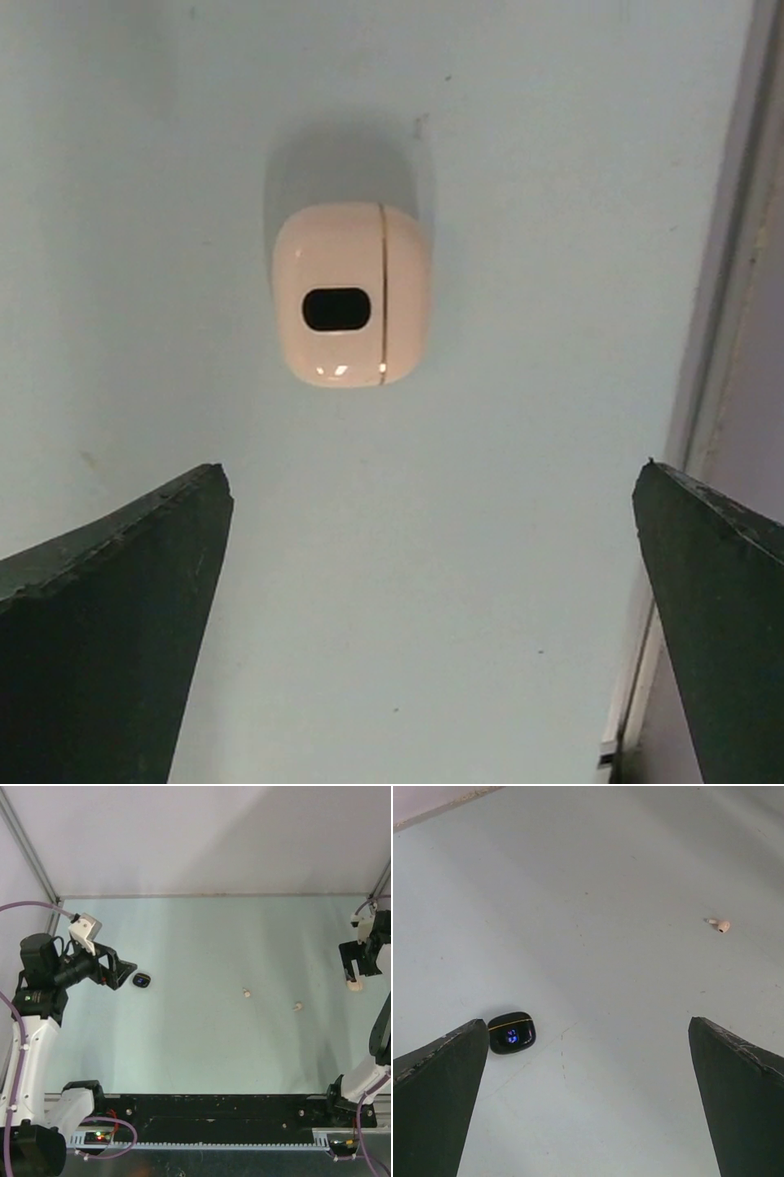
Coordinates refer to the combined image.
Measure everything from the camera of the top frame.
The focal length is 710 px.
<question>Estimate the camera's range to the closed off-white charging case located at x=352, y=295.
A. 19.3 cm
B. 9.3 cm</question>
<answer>A</answer>
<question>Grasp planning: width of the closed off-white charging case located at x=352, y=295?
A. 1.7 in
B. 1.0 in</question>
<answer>A</answer>
